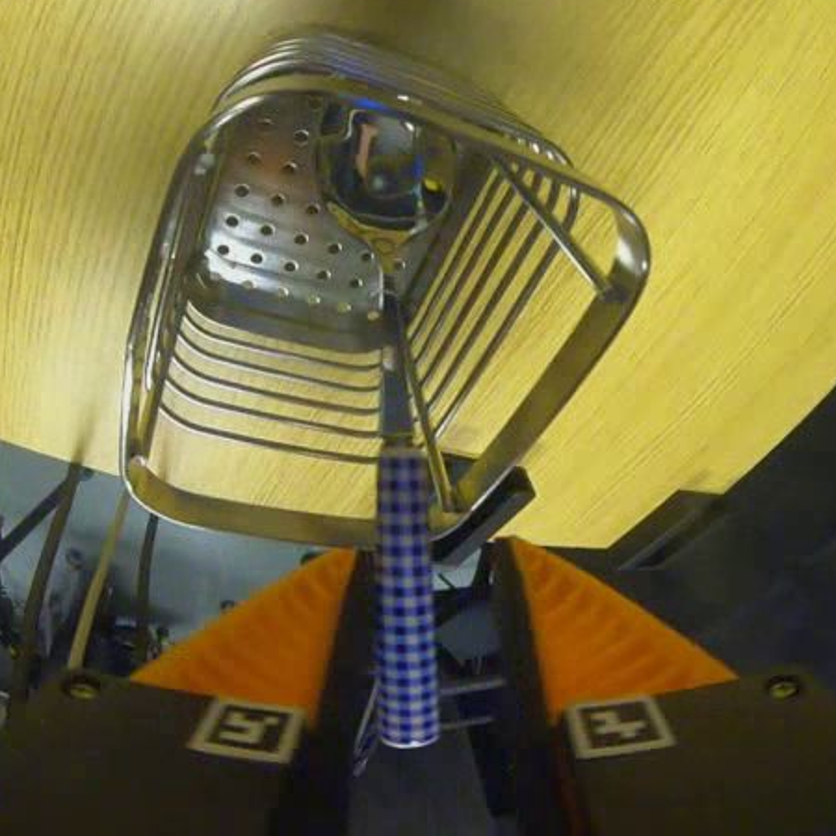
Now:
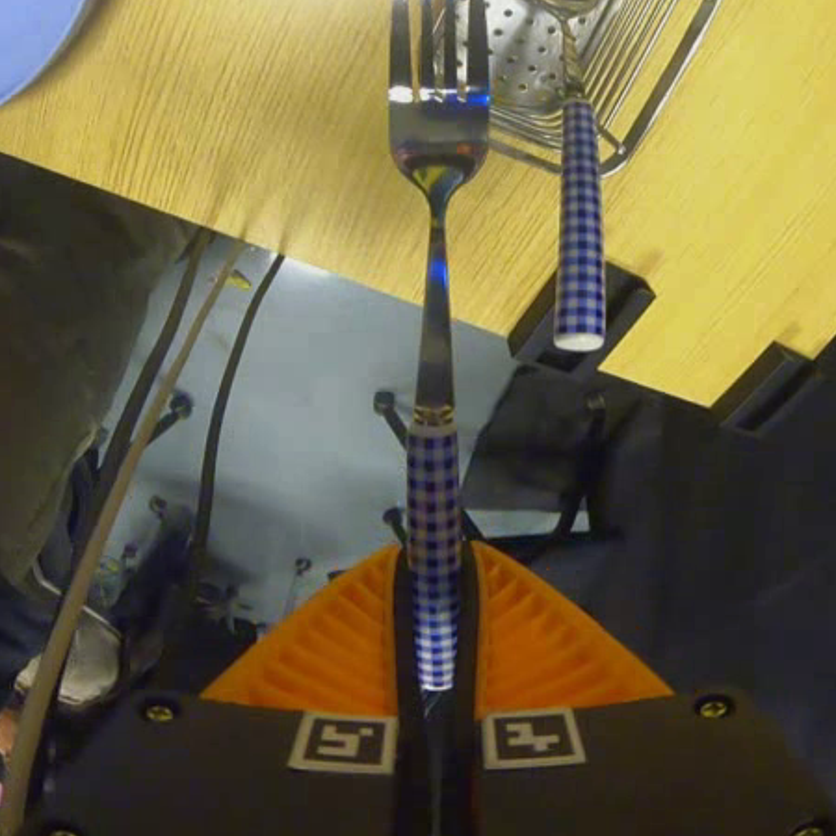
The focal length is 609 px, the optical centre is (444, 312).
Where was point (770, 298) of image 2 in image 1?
[675, 456]
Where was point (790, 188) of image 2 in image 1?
[707, 354]
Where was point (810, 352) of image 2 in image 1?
[720, 489]
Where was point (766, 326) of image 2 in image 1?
[670, 478]
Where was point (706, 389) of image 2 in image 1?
[604, 535]
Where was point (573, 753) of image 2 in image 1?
on the gripper
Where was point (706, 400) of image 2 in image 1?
[604, 543]
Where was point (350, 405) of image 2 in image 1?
hidden
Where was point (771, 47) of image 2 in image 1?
[702, 195]
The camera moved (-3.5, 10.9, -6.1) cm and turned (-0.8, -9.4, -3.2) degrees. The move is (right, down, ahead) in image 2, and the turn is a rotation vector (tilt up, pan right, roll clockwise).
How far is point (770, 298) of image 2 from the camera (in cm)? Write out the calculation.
In image 1: (675, 456)
Lens distortion: too large to triangulate
Depth by eye ≈ 35.6 cm
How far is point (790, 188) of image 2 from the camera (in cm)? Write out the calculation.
In image 1: (707, 354)
Lens distortion: too large to triangulate
Depth by eye ≈ 30.5 cm
